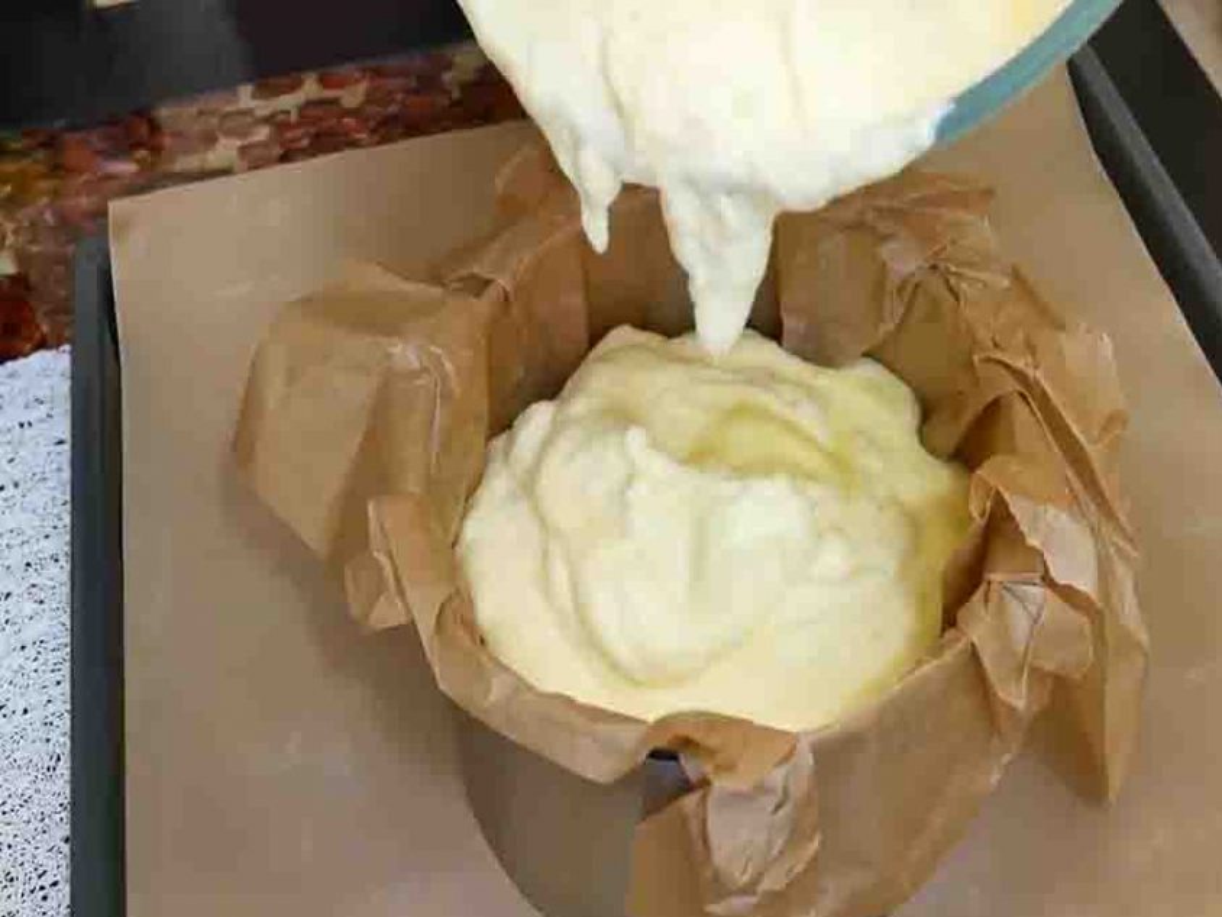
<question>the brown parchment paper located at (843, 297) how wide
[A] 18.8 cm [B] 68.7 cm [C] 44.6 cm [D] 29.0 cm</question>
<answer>[D]</answer>
